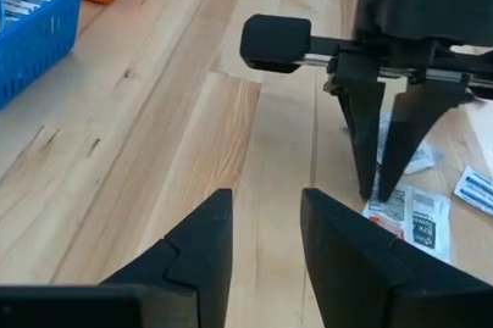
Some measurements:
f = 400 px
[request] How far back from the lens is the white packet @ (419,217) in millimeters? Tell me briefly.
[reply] Estimated at 255 millimeters.
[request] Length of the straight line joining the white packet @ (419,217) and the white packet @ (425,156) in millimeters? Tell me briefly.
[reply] Close to 61 millimeters.
